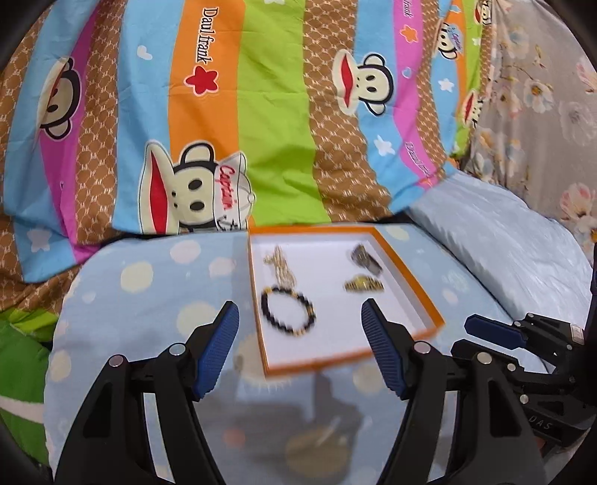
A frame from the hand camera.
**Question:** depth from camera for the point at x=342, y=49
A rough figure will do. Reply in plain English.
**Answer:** It's roughly 0.41m from the lens.

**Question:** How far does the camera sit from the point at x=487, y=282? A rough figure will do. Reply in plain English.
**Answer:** 0.31m.

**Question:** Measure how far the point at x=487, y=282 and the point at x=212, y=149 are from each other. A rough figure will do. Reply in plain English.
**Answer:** Looks like 0.55m.

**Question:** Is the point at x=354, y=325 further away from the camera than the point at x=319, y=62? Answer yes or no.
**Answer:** No.

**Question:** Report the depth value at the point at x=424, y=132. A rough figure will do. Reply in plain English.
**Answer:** Approximately 0.59m.

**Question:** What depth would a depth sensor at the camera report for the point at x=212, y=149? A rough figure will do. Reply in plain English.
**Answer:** Roughly 0.36m from the viewpoint.

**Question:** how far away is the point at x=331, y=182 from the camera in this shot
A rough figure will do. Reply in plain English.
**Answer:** That's 0.46m.

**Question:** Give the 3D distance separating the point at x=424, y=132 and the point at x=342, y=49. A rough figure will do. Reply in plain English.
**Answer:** Looks like 0.36m.

